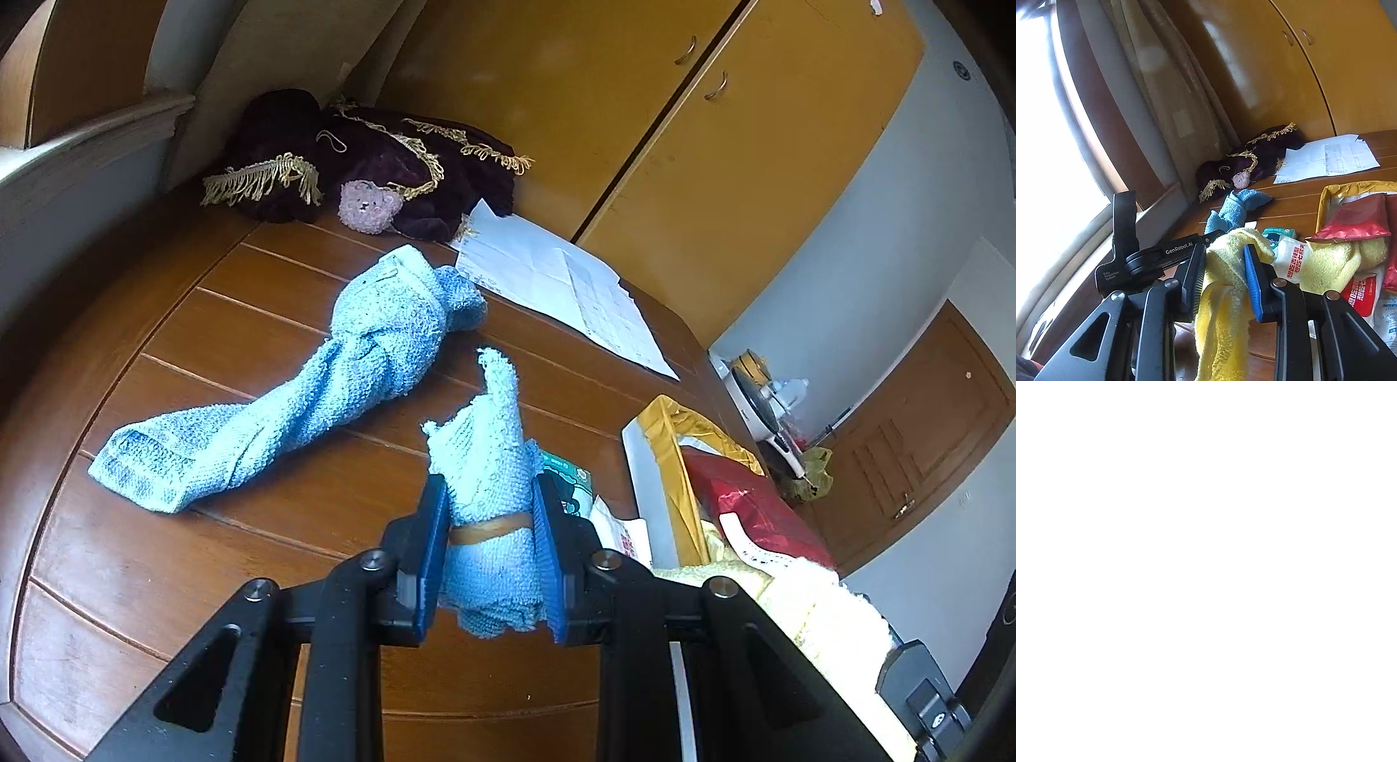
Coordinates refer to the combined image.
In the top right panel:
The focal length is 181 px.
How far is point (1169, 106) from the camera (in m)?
0.49
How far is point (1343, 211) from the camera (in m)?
0.17
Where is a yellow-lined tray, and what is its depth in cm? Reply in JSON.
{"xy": [1327, 193], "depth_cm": 26.0}
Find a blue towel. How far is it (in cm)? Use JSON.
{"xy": [1239, 208], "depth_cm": 36.0}
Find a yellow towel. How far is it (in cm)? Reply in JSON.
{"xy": [1219, 316], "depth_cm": 8.7}
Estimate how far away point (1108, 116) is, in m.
0.40
